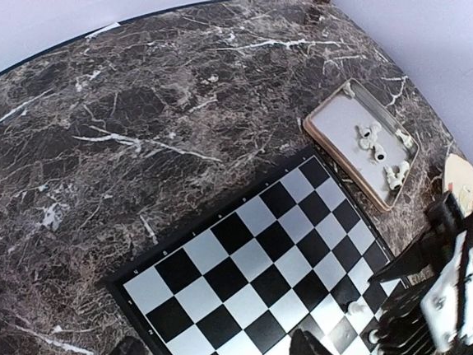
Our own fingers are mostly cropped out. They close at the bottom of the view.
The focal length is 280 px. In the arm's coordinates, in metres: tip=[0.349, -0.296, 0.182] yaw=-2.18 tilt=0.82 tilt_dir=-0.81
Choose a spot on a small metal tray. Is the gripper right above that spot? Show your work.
Small metal tray: at (331, 123)
Where the gripper would land: (181, 323)
Gap right in the picture: about 0.203 m
Gap up in the picture: about 0.249 m
Picture right, in the arm's axes = (cos(yaw), sin(yaw)) = (cos(-2.18), sin(-2.18)) = (-0.572, -0.820)
Picture up, in the arm's axes = (-sin(yaw), cos(yaw)) = (0.820, -0.572)
Move = gap right * picture right + gap up * picture up = 0.203 * (-0.572, -0.820) + 0.249 * (0.820, -0.572) = (0.088, -0.309) m
Goal = tip + move = (0.349, -0.296) + (0.088, -0.309) = (0.437, -0.605) m
Distance to move = sqrt(0.088^2 + (-0.309)^2) = 0.321 m
Lined up (within 0.02 m)? 0.321 >= 0.02, so no
